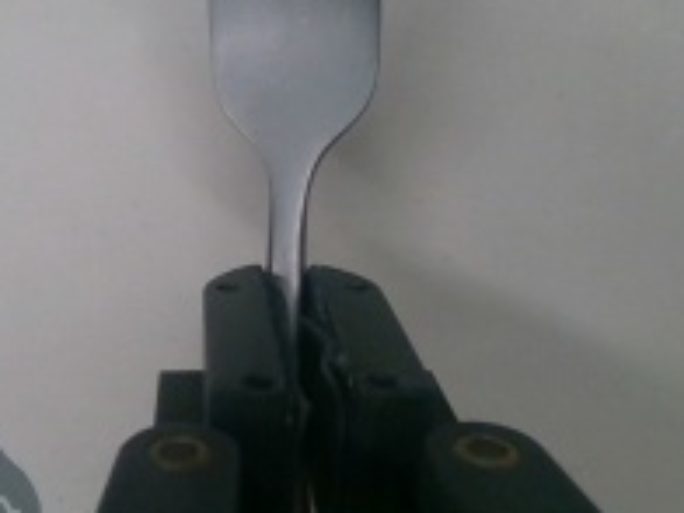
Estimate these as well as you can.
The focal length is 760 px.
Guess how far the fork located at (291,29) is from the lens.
The depth is 9.8 cm.
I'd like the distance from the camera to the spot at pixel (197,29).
I'd estimate 13.5 cm.
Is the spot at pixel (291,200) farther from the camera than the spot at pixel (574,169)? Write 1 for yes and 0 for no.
0
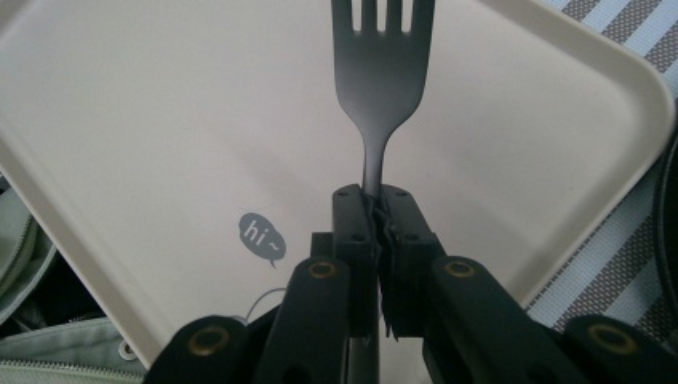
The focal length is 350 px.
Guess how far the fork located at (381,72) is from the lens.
The depth is 9.9 cm.
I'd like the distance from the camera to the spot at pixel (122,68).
I'd estimate 23.0 cm.
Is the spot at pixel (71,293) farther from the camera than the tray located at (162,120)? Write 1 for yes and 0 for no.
1
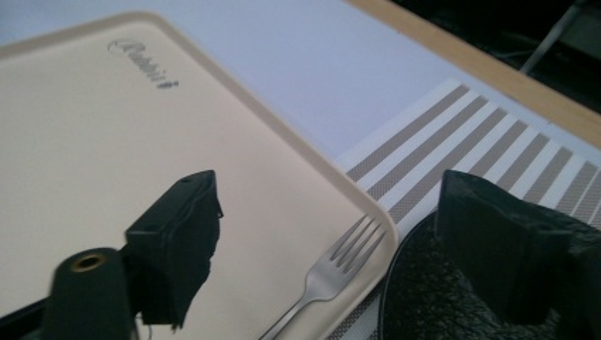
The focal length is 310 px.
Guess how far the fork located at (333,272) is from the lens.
The depth is 20.4 cm.
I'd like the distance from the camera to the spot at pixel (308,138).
I'd estimate 27.4 cm.
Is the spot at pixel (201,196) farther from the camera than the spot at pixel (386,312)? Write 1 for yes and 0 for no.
0
